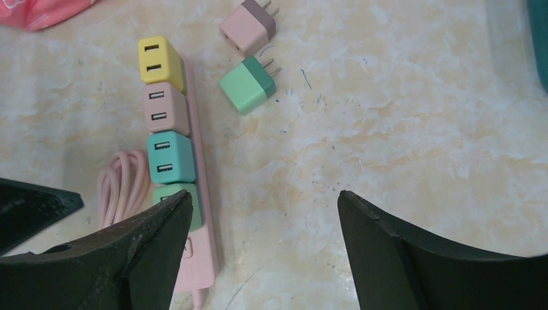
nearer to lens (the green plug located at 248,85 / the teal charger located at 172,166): the teal charger
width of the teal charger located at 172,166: 3.7 centimeters
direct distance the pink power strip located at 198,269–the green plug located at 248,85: 17.8 centimeters
